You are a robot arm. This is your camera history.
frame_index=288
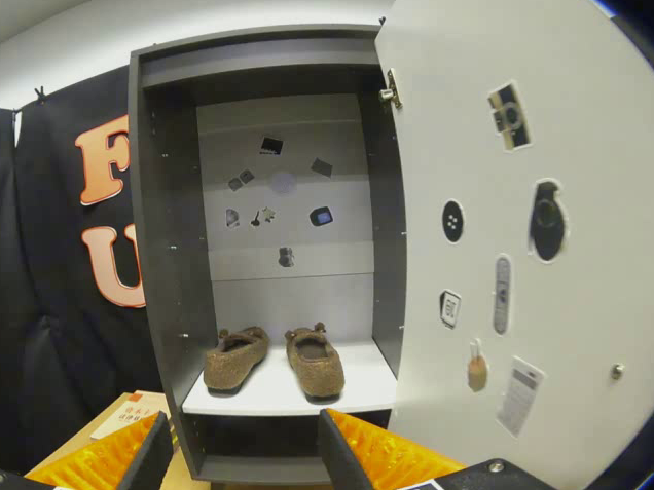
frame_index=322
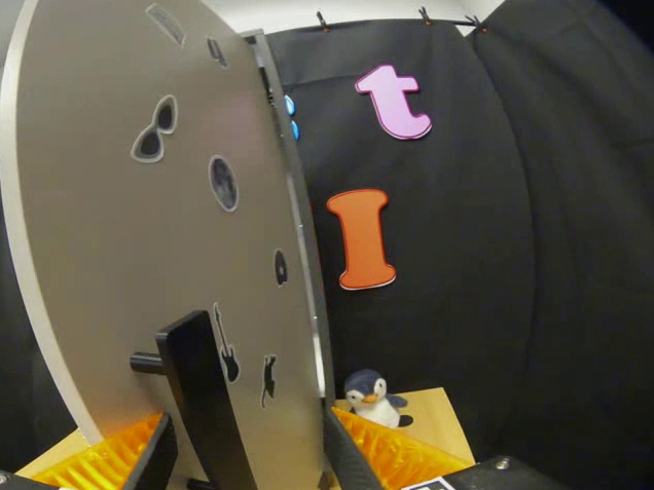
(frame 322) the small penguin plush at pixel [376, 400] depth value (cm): 63.3
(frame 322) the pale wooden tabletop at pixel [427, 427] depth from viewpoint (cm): 66.3
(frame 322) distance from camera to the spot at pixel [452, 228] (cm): 86.0
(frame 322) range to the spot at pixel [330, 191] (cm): 89.3
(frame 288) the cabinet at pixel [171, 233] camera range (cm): 48.4
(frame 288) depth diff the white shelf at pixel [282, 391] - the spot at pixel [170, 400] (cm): 6.2
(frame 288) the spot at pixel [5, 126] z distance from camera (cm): 74.6
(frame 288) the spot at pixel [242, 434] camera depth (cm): 56.8
